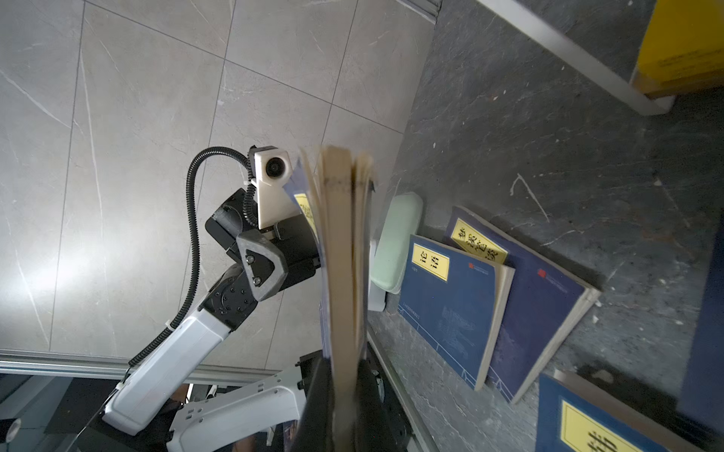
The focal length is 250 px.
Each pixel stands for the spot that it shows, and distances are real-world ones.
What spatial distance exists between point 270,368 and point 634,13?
2.984ft

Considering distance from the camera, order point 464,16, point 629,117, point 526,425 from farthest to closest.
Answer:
point 464,16
point 526,425
point 629,117

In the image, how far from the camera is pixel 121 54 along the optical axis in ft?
1.700

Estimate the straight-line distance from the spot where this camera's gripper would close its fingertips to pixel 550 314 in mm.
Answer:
219

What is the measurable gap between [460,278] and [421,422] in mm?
213

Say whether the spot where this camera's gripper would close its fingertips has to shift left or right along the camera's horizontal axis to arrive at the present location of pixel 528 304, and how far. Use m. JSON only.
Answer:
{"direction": "right", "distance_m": 0.175}

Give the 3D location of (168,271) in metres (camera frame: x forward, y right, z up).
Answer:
(0.630, -0.438, -0.104)

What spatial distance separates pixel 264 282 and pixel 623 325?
0.944 feet

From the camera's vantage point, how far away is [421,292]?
38.8 cm

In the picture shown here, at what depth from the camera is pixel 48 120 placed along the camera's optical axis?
515mm

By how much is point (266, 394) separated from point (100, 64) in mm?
677

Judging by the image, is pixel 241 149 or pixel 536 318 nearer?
pixel 536 318

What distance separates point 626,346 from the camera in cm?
18.4

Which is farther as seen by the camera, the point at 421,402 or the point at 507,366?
the point at 421,402

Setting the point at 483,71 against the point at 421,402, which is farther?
the point at 483,71

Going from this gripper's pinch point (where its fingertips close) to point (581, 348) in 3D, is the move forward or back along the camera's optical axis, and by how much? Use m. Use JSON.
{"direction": "forward", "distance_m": 0.113}

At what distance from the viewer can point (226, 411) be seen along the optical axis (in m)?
0.372

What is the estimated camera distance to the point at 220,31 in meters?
0.549

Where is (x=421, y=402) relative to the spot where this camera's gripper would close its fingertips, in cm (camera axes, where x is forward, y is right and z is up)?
(27.1, 11.1, -18.7)

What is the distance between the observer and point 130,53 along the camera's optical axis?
1.711 feet

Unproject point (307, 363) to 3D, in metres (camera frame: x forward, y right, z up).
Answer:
(0.437, -0.065, -0.221)

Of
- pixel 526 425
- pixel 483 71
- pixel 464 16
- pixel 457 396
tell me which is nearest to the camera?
pixel 526 425

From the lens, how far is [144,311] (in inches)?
25.07

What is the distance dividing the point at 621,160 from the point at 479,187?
0.145 m

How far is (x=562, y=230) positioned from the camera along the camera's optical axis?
0.787 feet

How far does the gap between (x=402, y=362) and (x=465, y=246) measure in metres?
0.220

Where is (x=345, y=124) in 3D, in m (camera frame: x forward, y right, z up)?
(0.655, -0.002, 0.247)
